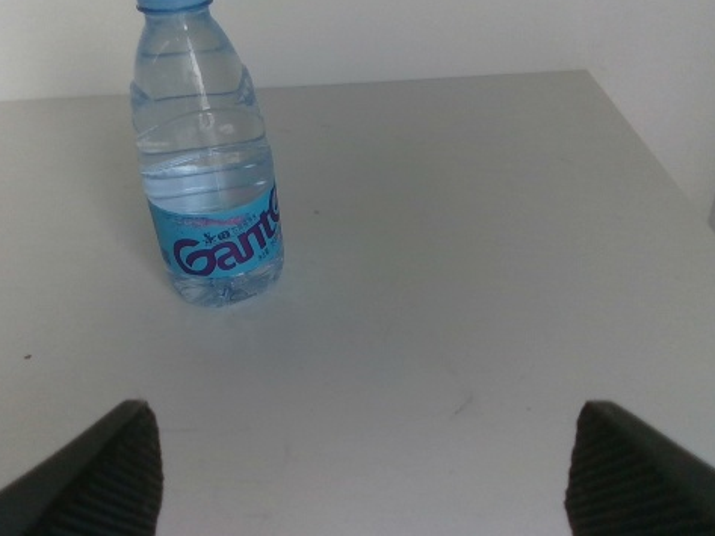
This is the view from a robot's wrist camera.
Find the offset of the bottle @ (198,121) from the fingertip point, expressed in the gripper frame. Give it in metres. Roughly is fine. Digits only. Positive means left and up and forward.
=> (0.07, 0.03, 0.22)
